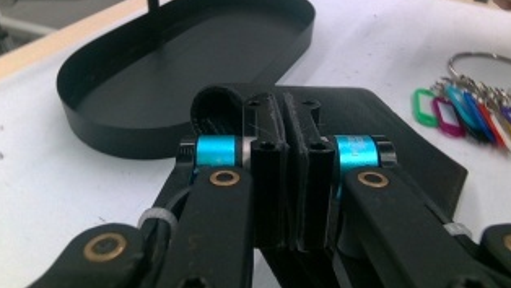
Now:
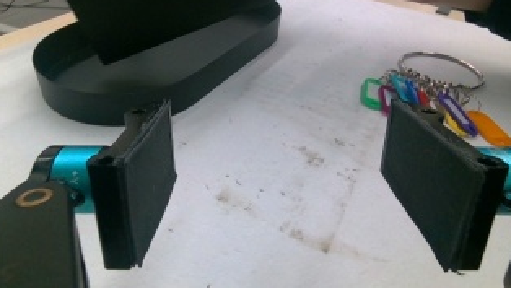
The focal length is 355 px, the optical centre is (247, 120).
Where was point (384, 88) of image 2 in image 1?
[438, 100]
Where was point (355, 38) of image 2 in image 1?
[395, 38]
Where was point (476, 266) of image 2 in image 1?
on the gripper
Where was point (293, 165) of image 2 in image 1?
hidden
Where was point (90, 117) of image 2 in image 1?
[124, 152]
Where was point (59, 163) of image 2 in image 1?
on the gripper
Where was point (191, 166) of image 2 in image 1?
hidden
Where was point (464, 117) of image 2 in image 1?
out of view
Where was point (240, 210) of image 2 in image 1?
hidden
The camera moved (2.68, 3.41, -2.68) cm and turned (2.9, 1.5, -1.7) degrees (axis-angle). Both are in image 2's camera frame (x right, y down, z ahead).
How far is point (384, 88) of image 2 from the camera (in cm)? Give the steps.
Same point in image 1: (438, 100)
Lens distortion: small
With the camera's turn undone = (438, 100) rotated by (-2.9, -1.5, 1.7) degrees = (426, 124)
Parallax in x = 426 - 384 = 42 px
Pixels from centre = 426 - 247 = 179 px
Depth = (focal length · move right - pixels from centre · move ahead) / parallax = (355 · 2.68 - 179 · (-2.68)) / 42 = (951.4 - (-479.72)) / 42 = 1431.12 / 42 = 34.1 cm
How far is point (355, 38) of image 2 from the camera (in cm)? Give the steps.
Same point in image 1: (395, 38)
Lens distortion: small
With the camera's turn undone = (395, 38) rotated by (-2.9, -1.5, 1.7) degrees = (385, 62)
Parallax in x = 385 - 355 = 30 px
Pixels from centre = 385 - 247 = 138 px
Depth = (focal length · move right - pixels from centre · move ahead) / parallax = (355 · 2.68 - 138 · (-2.68)) / 30 = (951.4 - (-369.84)) / 30 = 1321.24 / 30 = 44.0 cm
